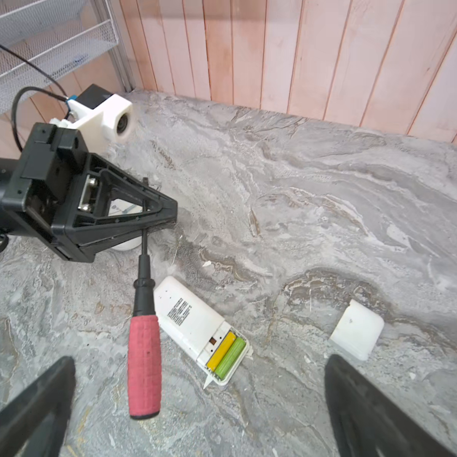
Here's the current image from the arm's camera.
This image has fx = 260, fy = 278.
- Please check if the fingers are aligned to the screwdriver at pixel x=143, y=347 within 3 cm. (Y/N)
- N.
- How far off is the white remote at pixel x=187, y=316 from the hand's fingertips?
- About 21.2 cm straight-line.
- How far does the arm still need to advance before the fingertips are even with the screwdriver at pixel x=143, y=347?
- 4.9 cm.
